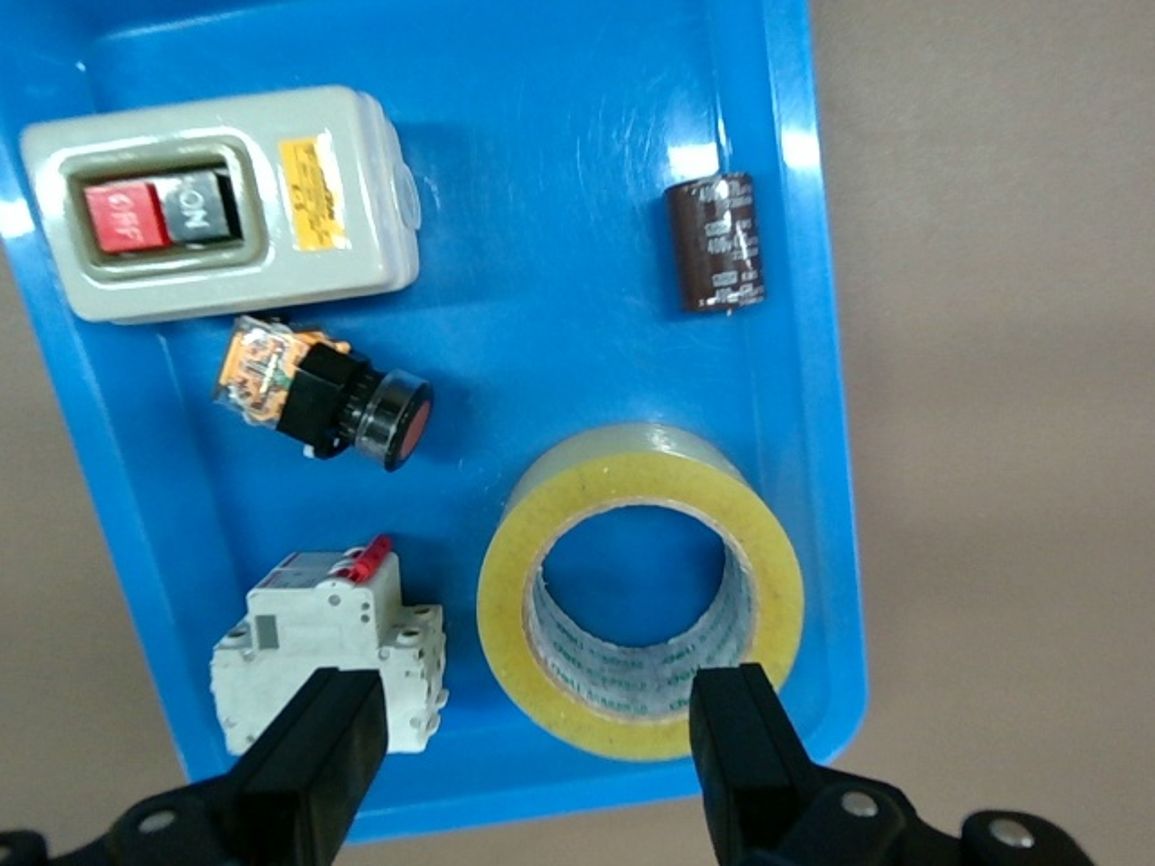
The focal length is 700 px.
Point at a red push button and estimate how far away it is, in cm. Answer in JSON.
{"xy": [121, 208], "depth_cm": 19.7}
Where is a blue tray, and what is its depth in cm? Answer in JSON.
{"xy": [547, 118], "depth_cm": 24.2}
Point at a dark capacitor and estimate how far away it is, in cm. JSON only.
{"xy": [711, 208], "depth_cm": 22.5}
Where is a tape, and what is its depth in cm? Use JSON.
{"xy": [603, 695], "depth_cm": 25.3}
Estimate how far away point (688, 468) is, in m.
0.219
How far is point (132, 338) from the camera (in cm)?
24.6
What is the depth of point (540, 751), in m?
0.284
